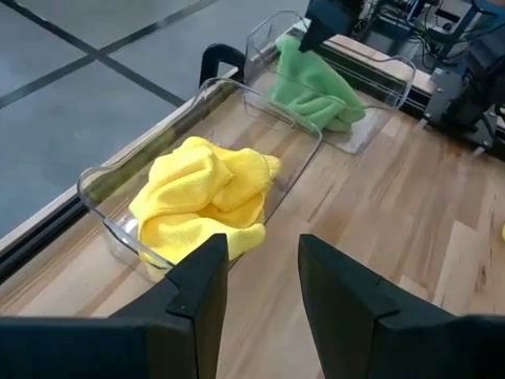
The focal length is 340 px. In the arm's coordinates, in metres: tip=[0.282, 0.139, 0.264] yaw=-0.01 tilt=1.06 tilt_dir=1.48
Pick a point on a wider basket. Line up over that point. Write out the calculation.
Wider basket: pixel (107, 200)
Spot straight below the gripper: below the image
Offset right in the image ~ -0.140 m
Offset up in the image ~ 0.220 m
Image right, in the arm's axes = (cos(yaw), sin(yaw)) = (cos(-0.01), sin(-0.01)) = (1.000, -0.010)
Image up, in the arm's axes = (-sin(yaw), cos(yaw)) = (0.010, 1.000)
Move = offset right * image right + offset up * image up = -0.140 * (1.000, -0.010) + 0.220 * (0.010, 1.000) = (-0.138, 0.221) m
Goal = tip + move = (0.282, 0.139) + (-0.138, 0.221) = (0.144, 0.360) m
Length of the move = sqrt((-0.138)**2 + 0.221**2) = 0.261 m
Lined up before moving (within 0.02 m)? 0.261 >= 0.02, so no
